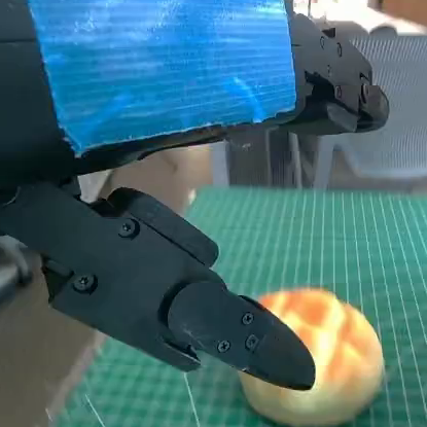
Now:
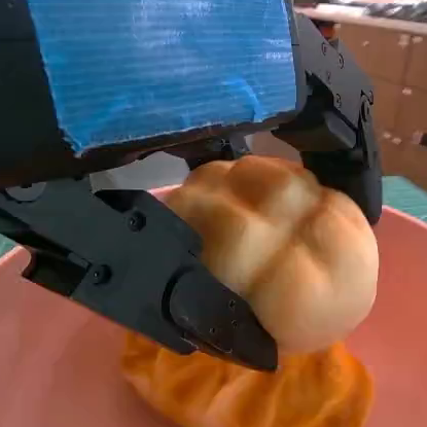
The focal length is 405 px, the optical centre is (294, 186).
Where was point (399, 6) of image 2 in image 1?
out of view
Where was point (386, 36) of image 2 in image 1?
out of view
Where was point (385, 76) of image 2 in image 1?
out of view
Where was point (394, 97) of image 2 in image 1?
out of view
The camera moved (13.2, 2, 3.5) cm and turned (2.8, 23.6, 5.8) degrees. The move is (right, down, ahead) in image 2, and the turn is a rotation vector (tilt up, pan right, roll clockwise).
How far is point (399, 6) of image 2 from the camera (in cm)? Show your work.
In image 1: out of view, so can't triangulate
Depth ≈ 257.0 cm
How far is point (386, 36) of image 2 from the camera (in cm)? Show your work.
In image 1: out of view, so can't triangulate
Depth ≈ 229.9 cm
